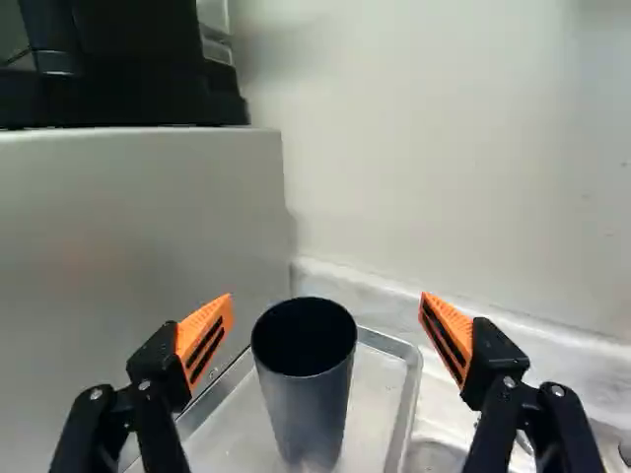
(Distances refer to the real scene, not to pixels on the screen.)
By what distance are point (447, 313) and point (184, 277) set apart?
0.23 m

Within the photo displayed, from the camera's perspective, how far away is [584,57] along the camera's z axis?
21.5cm

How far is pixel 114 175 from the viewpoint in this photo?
6.60 inches

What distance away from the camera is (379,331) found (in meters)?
0.39

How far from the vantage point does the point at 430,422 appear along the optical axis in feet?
0.95

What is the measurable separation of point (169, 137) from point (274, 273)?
9.03 inches

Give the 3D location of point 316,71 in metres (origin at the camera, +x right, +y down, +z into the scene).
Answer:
(-0.010, -0.249, 0.334)

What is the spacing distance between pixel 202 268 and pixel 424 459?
1.095 ft

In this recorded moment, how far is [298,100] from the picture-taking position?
1.186ft

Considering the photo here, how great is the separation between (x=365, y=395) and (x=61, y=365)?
12.16 inches

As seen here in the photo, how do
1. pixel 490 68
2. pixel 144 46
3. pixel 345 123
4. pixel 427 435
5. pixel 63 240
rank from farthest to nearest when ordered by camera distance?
pixel 345 123
pixel 427 435
pixel 490 68
pixel 144 46
pixel 63 240

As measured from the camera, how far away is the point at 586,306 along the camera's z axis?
29.0cm

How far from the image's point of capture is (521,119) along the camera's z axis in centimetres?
25.6

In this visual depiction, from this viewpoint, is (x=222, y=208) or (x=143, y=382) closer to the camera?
(x=143, y=382)

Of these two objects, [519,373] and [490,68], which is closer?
[519,373]

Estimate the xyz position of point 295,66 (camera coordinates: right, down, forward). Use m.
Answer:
(-0.042, -0.264, 0.345)

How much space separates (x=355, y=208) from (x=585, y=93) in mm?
280

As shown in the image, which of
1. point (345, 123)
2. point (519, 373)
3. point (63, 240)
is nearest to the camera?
point (519, 373)

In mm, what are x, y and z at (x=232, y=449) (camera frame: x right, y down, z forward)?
(-102, 228, 261)

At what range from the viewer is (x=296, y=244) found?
0.47 meters

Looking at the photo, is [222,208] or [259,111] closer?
[222,208]

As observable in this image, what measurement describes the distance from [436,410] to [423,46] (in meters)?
0.45

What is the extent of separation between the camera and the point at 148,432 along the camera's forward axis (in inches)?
3.35
